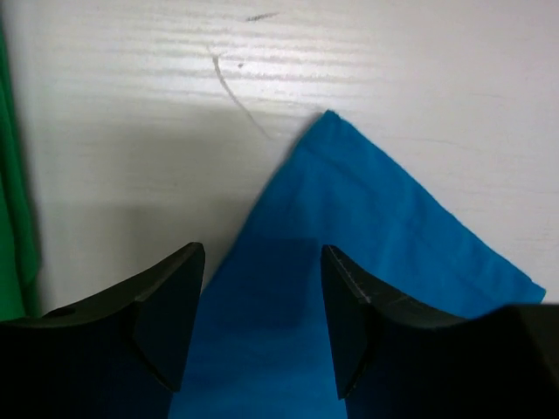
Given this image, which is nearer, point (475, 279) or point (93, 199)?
point (93, 199)

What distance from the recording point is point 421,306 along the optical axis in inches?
3.19

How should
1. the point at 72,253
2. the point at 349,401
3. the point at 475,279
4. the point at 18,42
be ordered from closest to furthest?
the point at 349,401 < the point at 18,42 < the point at 72,253 < the point at 475,279

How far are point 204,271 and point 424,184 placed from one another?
0.349 feet

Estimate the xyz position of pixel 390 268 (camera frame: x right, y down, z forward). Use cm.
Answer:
(5.6, 2.7, 16.3)

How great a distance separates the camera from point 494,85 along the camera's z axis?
0.148 meters

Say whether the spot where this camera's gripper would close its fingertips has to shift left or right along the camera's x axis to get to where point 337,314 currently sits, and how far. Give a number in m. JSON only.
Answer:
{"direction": "right", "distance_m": 0.026}

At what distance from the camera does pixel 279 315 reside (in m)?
0.161

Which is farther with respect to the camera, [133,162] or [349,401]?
[133,162]

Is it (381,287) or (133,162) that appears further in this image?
(133,162)

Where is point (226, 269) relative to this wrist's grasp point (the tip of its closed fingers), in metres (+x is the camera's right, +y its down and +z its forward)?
(-0.015, 0.008, 0.002)

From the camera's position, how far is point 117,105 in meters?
0.127

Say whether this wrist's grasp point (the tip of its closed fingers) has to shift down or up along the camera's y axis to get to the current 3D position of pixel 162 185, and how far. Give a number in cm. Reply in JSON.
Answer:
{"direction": "up", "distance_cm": 2.8}

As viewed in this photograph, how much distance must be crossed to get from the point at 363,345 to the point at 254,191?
8.2 centimetres

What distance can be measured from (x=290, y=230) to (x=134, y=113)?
0.257ft

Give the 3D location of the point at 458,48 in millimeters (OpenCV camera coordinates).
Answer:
(77, -68, 141)

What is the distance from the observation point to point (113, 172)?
0.134 m

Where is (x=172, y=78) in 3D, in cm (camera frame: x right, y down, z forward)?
(-3.8, -5.0, 12.8)

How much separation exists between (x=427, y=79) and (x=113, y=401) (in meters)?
0.155

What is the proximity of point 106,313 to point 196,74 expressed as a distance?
0.304 ft

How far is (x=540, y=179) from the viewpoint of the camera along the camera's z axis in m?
0.166

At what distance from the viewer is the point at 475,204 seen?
6.42 inches

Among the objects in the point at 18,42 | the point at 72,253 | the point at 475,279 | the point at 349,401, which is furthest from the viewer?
the point at 475,279

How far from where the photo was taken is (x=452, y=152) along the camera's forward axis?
0.153 m

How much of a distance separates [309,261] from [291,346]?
0.044m

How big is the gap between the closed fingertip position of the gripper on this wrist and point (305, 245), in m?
0.020

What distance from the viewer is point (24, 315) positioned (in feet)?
0.450
